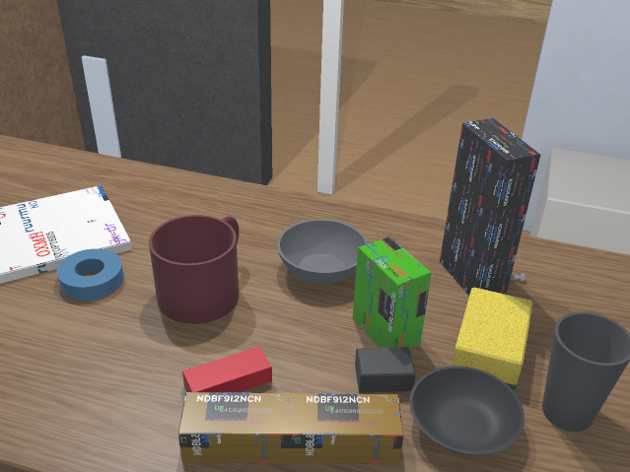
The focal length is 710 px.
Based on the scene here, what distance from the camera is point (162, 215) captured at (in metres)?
0.915

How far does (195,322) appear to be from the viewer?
0.749 m

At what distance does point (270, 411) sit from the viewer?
60.4 cm

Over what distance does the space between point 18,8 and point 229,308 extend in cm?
157.9

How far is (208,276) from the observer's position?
0.718 m

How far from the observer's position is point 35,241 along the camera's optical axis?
2.755 ft

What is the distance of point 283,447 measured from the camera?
23.41 inches

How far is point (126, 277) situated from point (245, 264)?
137mm

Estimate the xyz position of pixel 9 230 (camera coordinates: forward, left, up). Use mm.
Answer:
(858, 369, 7)

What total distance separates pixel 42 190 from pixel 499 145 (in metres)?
0.605

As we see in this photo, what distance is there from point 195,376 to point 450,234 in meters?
0.335

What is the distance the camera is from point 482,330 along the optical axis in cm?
69.7

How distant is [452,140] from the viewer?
262.6 centimetres

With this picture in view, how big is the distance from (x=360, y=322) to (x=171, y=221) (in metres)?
0.231

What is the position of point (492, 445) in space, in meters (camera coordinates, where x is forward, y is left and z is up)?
(0.617, -0.157, -0.186)

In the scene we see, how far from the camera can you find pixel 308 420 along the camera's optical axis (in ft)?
1.959

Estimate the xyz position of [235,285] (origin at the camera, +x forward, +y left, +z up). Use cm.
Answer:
(75.9, 8.6, -5.3)
